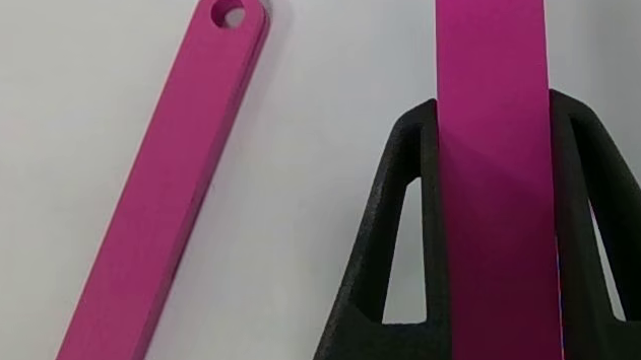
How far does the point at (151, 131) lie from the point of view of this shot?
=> about 17 cm
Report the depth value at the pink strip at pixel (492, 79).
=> about 12 cm
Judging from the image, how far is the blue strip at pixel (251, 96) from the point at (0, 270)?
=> I can't find the blue strip in this picture.
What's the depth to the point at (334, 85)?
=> about 17 cm
